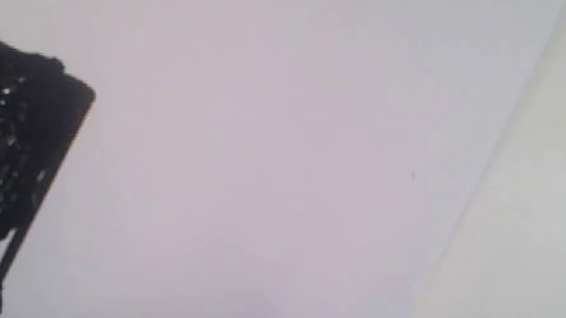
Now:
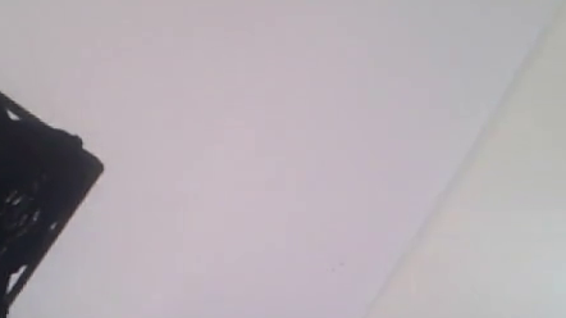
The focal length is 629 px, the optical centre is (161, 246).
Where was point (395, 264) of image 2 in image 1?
[495, 209]
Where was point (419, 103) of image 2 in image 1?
[532, 3]
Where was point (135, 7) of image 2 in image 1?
out of view
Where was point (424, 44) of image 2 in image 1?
out of view
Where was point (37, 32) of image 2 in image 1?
out of view
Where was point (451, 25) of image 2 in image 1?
out of view
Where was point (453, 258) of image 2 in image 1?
out of view
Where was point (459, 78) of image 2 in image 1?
out of view
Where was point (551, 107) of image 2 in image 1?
out of view
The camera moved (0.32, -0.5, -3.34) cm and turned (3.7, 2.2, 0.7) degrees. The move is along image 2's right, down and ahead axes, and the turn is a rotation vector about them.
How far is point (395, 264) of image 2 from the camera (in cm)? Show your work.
Same point in image 1: (495, 209)
Lens distortion: small
Corrected for the turn = (495, 209) rotated by (-3.7, -2.2, -0.7) degrees = (464, 246)
Shift in x = 464 − 395 = 69 px
Pixels from centre = 464 − 161 = 303 px
Depth = (focal length × move right − pixels from centre × move ahead) ÷ shift = (629 × 0.32 − 303 × (-3.34)) ÷ 69 = (201.28 − (-1012.02)) ÷ 69 = 1213.3 ÷ 69 = 17.6 cm
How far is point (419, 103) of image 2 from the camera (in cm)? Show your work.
Same point in image 1: (532, 3)
Lens distortion: small
Corrected for the turn = (532, 3) rotated by (-3.7, -2.2, -0.7) degrees = (490, 49)
Shift in x = 490 − 419 = 71 px
Pixels from centre = 490 − 161 = 329 px
Depth = (focal length × move right − pixels from centre × move ahead) ÷ shift = (629 × 0.32 − 329 × (-3.34)) ÷ 71 = (201.28 − (-1098.86)) ÷ 71 = 1300.14 ÷ 71 = 18.3 cm
